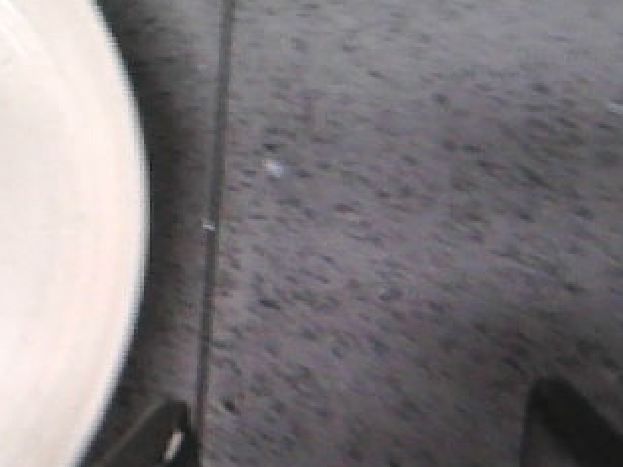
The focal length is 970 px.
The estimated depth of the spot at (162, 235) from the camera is 23cm.
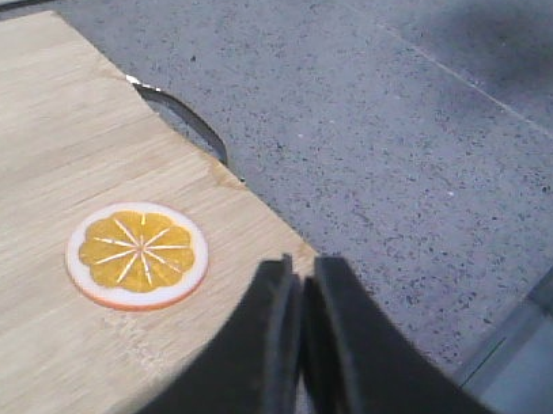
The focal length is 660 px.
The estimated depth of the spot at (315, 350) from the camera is 11cm.
